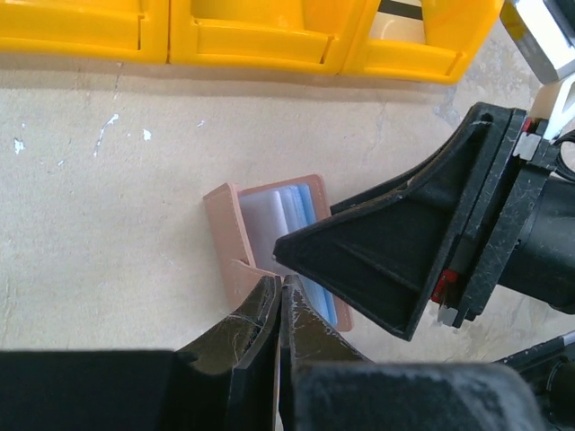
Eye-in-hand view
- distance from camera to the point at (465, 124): 5.5 in
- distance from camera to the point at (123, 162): 9.9 in
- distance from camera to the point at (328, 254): 7.4 in
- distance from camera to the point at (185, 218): 10.4 in
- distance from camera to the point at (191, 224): 10.4 in
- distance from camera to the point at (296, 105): 11.8 in
